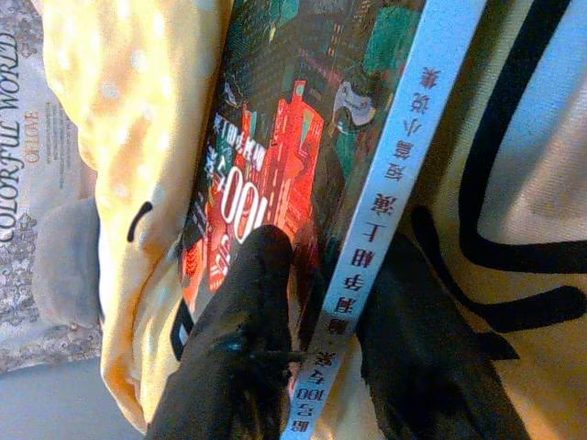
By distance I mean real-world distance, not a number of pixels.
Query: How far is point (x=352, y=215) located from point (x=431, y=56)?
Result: 1.2 inches
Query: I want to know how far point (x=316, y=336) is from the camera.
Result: 3.1 inches
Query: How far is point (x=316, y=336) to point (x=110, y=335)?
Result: 7.7 inches
